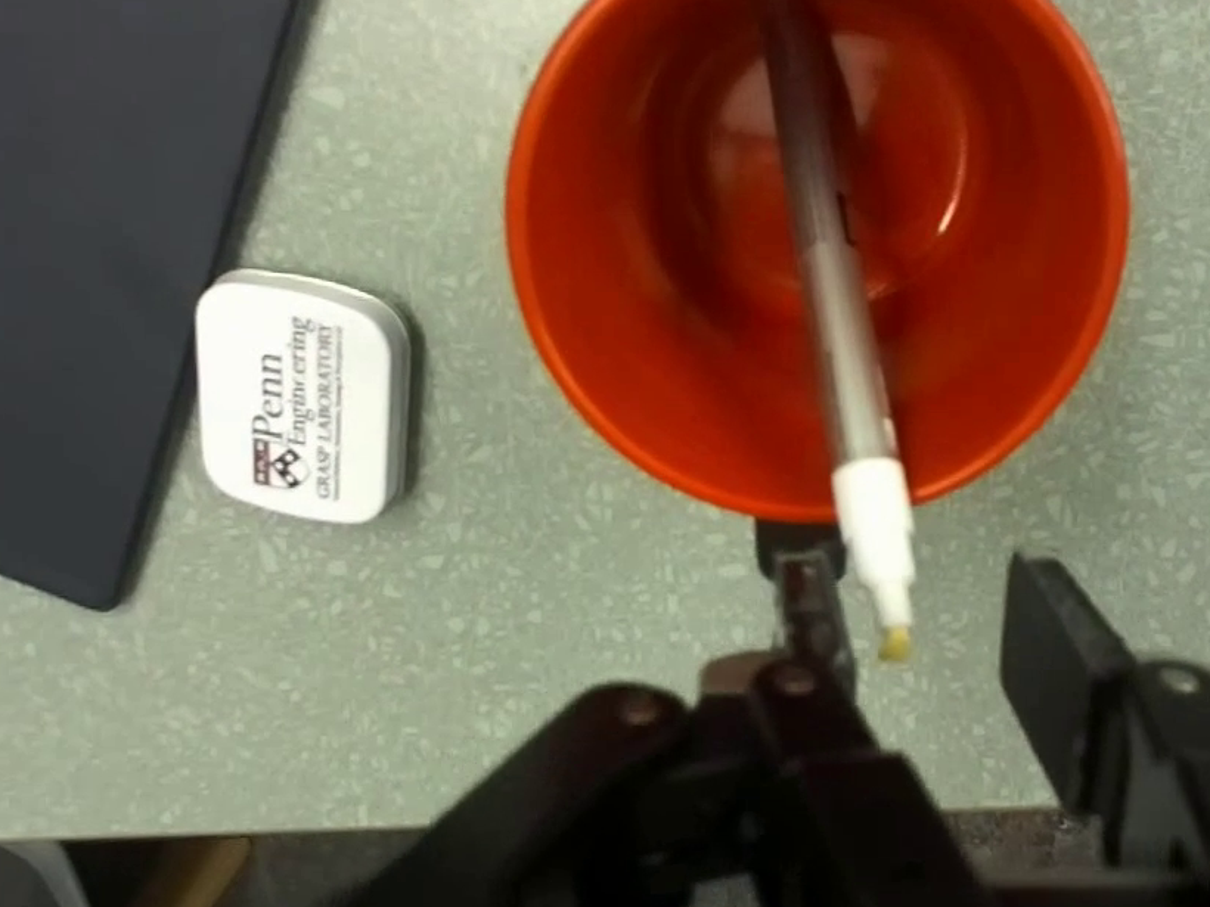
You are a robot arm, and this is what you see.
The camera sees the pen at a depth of 6.8 inches.
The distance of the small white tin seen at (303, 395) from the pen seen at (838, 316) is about 5.8 inches.
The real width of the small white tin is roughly 2.0 inches.
